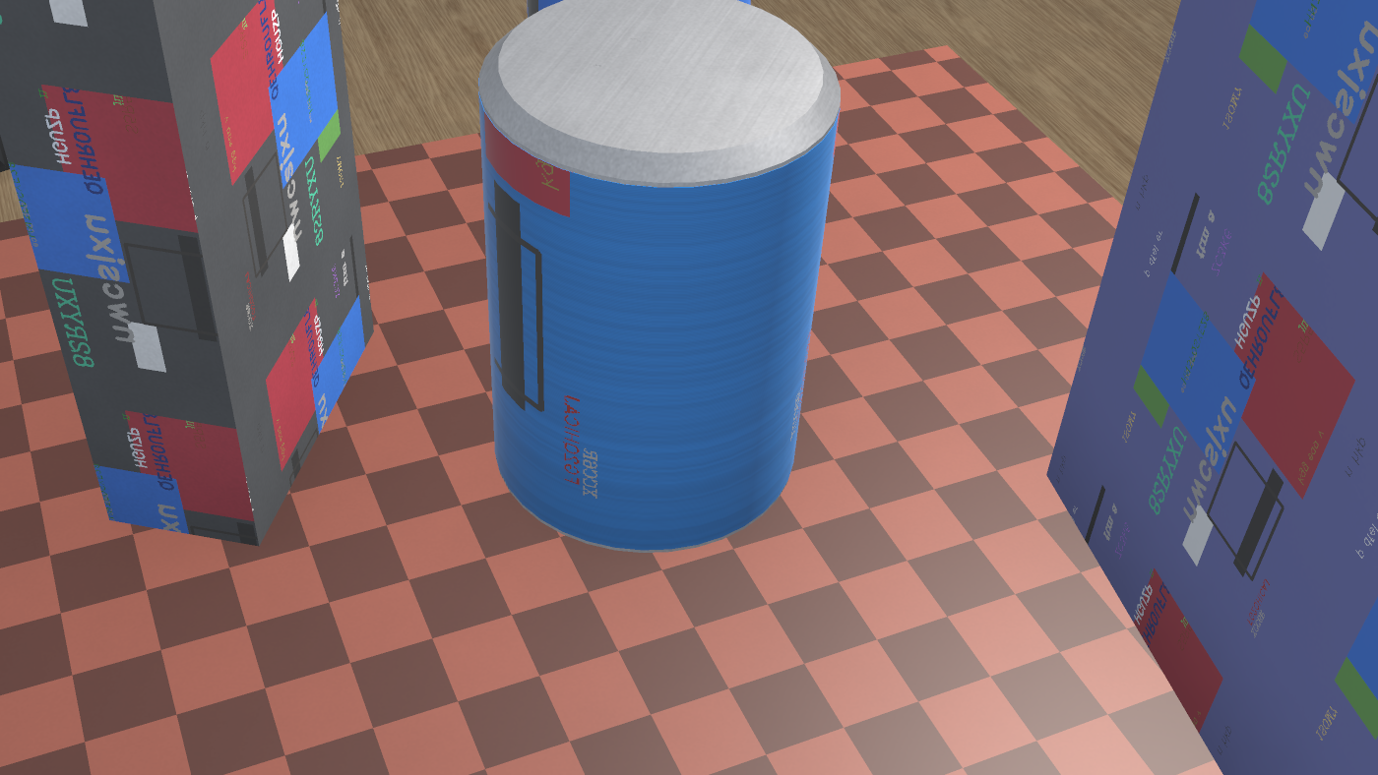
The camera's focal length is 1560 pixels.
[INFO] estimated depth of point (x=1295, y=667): 29.3 centimeters
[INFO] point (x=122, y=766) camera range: 31.3 centimeters
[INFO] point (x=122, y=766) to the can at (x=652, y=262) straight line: 14.7 centimeters
